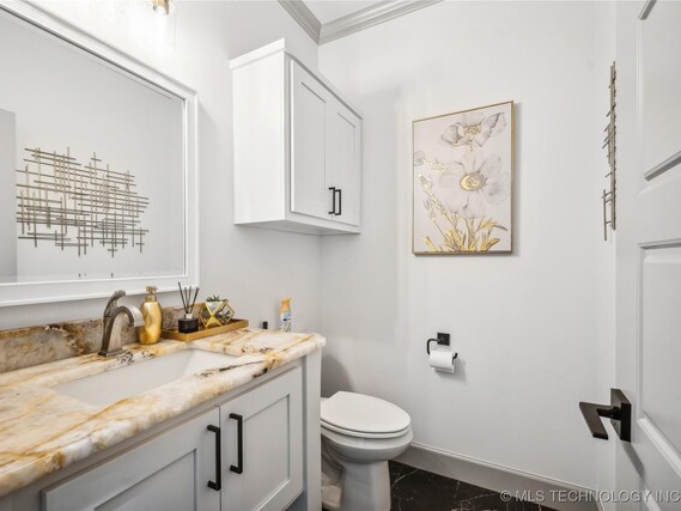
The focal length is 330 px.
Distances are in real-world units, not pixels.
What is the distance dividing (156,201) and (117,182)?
15 centimetres

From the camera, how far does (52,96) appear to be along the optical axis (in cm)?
102

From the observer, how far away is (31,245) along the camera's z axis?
3.17 ft

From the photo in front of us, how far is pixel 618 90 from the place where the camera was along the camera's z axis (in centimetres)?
74

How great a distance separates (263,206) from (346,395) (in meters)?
1.14

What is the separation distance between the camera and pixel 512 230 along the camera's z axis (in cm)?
177

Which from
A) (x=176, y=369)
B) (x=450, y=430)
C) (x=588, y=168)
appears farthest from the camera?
(x=450, y=430)

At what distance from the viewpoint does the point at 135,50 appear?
4.03 feet

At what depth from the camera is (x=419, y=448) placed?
1.97m

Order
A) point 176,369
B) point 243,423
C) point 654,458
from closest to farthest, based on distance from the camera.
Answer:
point 654,458 → point 243,423 → point 176,369

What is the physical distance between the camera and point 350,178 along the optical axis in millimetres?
2027

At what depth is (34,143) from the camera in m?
0.97

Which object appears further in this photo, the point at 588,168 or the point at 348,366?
the point at 348,366

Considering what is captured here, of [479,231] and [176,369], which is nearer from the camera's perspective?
[176,369]

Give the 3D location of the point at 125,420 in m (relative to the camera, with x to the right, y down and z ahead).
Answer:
(-0.41, 0.32, 0.63)

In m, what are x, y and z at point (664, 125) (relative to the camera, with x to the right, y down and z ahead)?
(0.52, -0.21, 0.53)

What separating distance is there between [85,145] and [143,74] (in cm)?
36

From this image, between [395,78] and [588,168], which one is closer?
[588,168]

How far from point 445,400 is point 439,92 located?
1.79 meters

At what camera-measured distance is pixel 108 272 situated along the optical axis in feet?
3.77

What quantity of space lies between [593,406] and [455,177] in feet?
4.60

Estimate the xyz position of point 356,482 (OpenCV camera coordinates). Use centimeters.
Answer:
(7, 107, 156)

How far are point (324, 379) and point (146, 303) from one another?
56.5 inches
